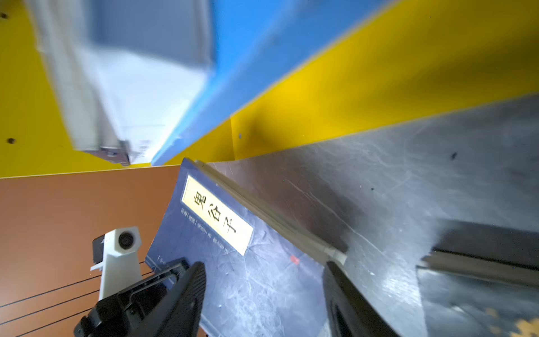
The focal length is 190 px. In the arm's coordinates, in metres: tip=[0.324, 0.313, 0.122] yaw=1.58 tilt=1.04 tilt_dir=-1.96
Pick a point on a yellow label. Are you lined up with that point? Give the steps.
Yellow label: pixel (208, 207)
Going straight down, the gripper lands at: (377, 218)
Error right in the picture ≈ -0.114 m
Error up in the picture ≈ -0.005 m (as if seen from straight overhead; perspective puts the point's pixel above the landing spot)
Picture right, in the arm's axes = (cos(yaw), sin(yaw)) = (cos(1.58), sin(1.58)) = (-0.009, 1.000)
Picture up, in the arm's axes = (-sin(yaw), cos(yaw)) = (-1.000, -0.009)
Move = error right · picture right + error up · picture up = -0.114 · (-0.009, 1.000) + (-0.005) · (-1.000, -0.009) = (0.006, -0.114) m
Target = tip + move = (0.324, 0.313) + (0.006, -0.114) = (0.330, 0.199) m
Length of the move = √(0.006² + (-0.114)²) = 0.114 m
Lined up (within 0.02 m)? 0.114 ≥ 0.02, so no
